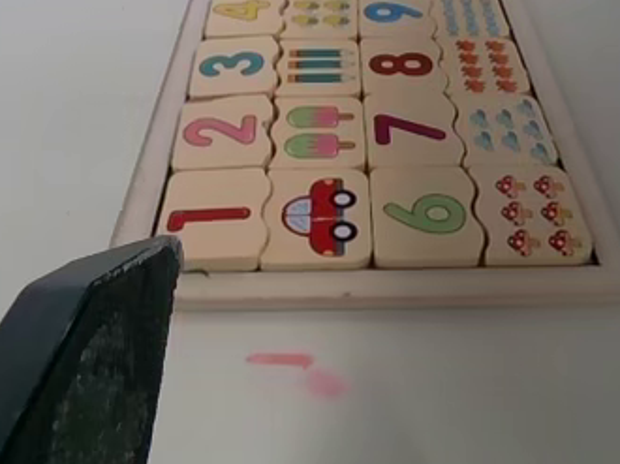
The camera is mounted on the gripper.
| the number tile at pixel (423, 222) width | 3 cm. |
